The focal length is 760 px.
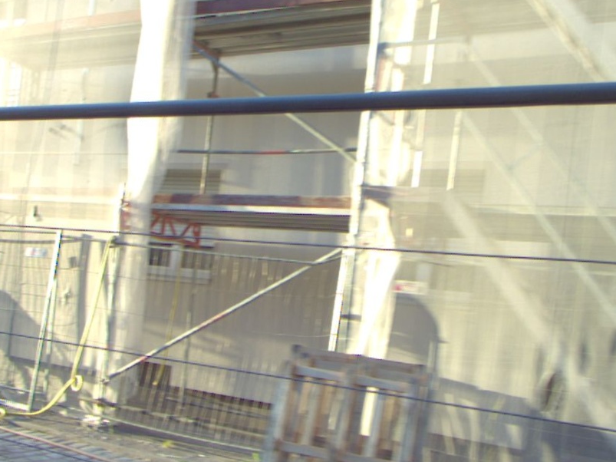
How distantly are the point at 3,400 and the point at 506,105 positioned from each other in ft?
28.4

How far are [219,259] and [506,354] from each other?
3655mm

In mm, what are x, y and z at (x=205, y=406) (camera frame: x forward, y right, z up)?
(9058, -1263, -2063)

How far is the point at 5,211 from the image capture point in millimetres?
9932

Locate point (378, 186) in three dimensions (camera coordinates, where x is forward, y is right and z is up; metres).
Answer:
(5.94, 0.52, 0.31)

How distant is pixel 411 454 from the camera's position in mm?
5143

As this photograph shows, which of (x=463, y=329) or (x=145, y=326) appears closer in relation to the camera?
(x=463, y=329)

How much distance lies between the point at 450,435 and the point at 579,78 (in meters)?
7.05

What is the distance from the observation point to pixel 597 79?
1371 mm

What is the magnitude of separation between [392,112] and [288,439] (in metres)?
4.32

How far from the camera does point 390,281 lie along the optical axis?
19.8 feet

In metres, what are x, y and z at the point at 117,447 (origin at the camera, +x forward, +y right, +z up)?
(7.03, -1.85, -2.01)

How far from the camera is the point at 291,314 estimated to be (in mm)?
8941

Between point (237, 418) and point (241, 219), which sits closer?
point (241, 219)

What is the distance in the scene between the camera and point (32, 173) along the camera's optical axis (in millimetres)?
11104

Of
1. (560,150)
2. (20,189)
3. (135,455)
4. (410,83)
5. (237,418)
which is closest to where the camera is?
(560,150)

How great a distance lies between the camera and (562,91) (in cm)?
139

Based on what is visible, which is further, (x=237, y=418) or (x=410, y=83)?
(x=237, y=418)

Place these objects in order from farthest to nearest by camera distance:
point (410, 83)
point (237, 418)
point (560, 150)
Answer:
1. point (237, 418)
2. point (410, 83)
3. point (560, 150)

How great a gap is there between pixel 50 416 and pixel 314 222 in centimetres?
360

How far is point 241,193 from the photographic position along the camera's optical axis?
950cm

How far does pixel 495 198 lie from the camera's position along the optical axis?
26.7 feet

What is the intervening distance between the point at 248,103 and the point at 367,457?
12.9ft
